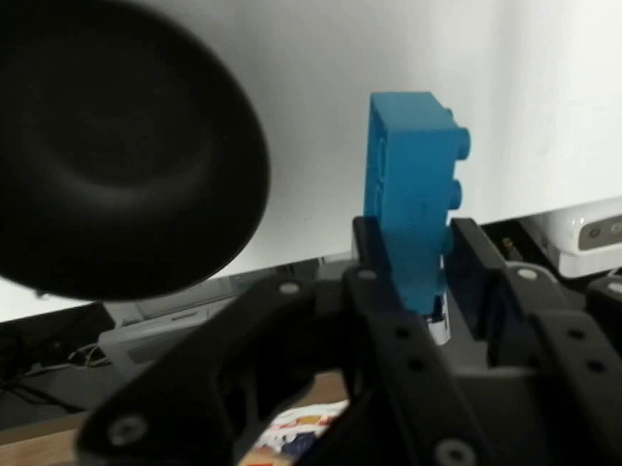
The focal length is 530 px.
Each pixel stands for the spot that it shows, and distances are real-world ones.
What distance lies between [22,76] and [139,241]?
11.0 centimetres

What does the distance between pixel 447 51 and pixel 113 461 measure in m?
0.291

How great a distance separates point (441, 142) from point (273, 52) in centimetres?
17.6

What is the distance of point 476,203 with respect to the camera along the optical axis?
379 mm

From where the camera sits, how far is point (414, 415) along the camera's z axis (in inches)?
2.90

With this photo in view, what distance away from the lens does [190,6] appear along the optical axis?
275 mm

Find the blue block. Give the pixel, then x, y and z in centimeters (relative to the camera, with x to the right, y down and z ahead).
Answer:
[419, 161], at (3.1, -2.0, 15.0)

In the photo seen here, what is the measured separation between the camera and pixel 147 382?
0.090 metres

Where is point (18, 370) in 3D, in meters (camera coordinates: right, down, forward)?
(-0.869, 0.410, 1.587)

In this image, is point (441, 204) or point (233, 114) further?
point (233, 114)

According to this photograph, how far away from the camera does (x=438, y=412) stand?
74 millimetres

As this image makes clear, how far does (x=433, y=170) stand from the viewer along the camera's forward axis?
0.151 m

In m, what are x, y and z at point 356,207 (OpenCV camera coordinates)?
(0.032, -0.018, 0.367)

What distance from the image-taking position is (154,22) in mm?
253

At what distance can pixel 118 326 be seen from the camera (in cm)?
123.4

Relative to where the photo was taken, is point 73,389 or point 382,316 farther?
point 73,389

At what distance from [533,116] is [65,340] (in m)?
1.522

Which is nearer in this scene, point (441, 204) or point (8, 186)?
point (441, 204)
